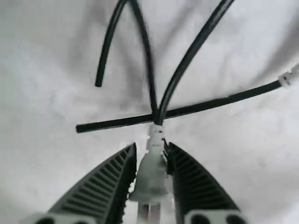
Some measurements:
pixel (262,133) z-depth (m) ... 0.13
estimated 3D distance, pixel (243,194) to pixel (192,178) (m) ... 0.10
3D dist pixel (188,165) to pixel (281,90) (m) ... 0.06
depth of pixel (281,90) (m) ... 0.11
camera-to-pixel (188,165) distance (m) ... 0.10
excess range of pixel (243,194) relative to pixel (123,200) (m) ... 0.07
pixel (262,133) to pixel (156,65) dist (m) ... 0.08
